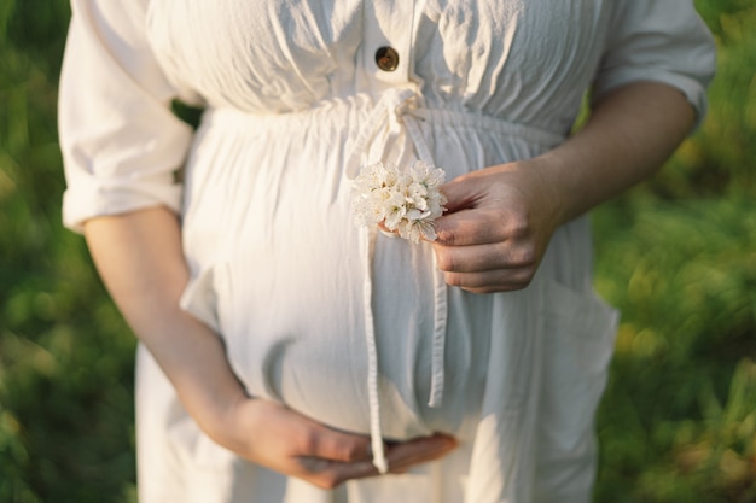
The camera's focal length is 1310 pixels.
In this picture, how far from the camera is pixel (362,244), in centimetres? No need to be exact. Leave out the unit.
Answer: 92
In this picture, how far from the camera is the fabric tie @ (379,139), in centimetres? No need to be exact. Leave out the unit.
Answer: 92
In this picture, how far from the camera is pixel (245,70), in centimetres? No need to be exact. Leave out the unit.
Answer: 93
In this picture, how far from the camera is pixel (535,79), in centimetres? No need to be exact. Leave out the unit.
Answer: 93
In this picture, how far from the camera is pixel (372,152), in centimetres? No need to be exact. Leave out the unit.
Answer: 92
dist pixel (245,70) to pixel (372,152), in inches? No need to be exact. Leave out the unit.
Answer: 4
